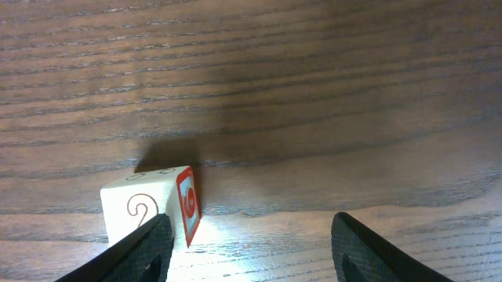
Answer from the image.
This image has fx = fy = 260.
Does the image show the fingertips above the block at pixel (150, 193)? No.
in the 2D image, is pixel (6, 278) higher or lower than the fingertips In the 2D image, pixel (6, 278) appears lower than the fingertips.
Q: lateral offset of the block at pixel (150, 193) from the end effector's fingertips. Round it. My estimate is 0.04 m left.
